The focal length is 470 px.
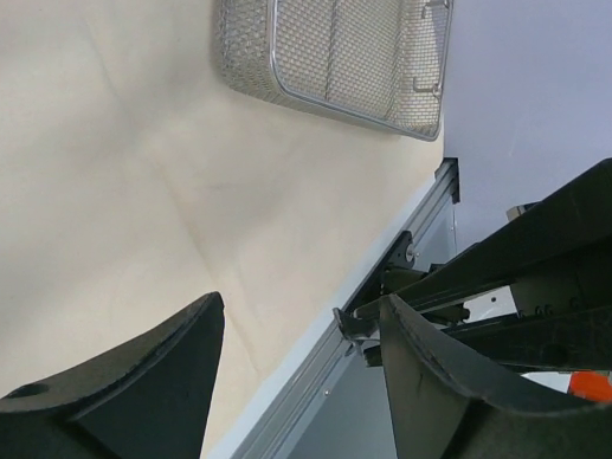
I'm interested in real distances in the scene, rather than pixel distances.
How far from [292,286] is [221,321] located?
354mm

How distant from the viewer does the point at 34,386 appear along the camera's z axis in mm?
78

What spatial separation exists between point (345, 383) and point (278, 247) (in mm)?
263

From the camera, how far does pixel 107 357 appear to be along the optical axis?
0.302ft

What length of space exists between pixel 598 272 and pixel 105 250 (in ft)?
0.945

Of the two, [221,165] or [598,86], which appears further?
[598,86]

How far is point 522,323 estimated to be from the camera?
0.162m

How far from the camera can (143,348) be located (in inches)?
3.79

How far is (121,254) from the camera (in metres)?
0.329

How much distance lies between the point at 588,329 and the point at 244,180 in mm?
320

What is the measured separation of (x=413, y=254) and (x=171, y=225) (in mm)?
488

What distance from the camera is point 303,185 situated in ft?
1.617

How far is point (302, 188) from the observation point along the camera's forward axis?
49.2 cm

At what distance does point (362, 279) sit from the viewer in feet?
2.070

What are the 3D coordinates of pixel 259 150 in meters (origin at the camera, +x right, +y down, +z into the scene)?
(-0.042, -0.072, 0.432)

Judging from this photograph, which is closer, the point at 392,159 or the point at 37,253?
the point at 37,253

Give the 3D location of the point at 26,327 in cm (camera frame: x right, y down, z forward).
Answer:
(-16.9, 5.9, 28.2)

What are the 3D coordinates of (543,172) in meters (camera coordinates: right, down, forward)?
(0.400, -0.096, 0.771)

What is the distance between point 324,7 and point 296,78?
87mm

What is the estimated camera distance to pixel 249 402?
463 mm

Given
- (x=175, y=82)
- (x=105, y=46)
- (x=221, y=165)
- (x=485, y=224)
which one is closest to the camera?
(x=105, y=46)

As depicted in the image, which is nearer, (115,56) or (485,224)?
(115,56)

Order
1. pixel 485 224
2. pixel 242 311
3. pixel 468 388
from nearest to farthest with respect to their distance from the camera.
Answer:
pixel 468 388 < pixel 242 311 < pixel 485 224
